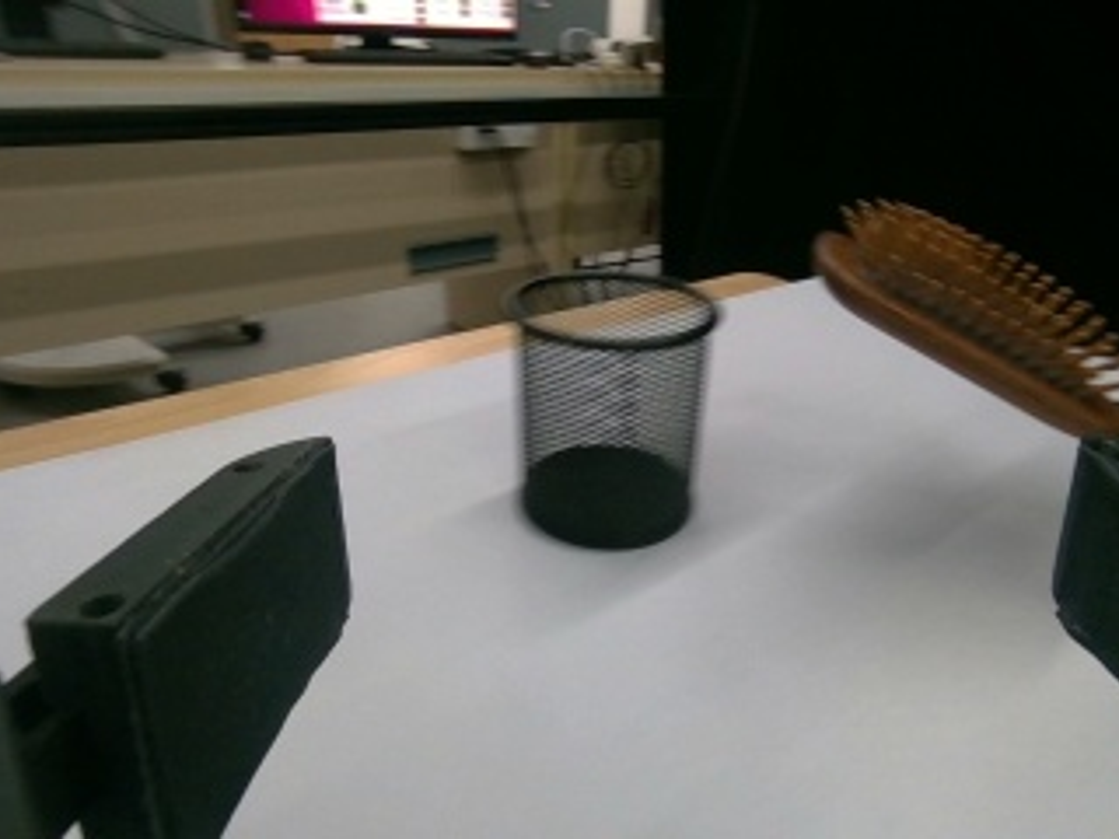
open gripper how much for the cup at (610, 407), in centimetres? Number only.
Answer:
7.3
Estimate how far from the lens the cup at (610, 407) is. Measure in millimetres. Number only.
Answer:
293
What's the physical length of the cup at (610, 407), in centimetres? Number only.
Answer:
12.3
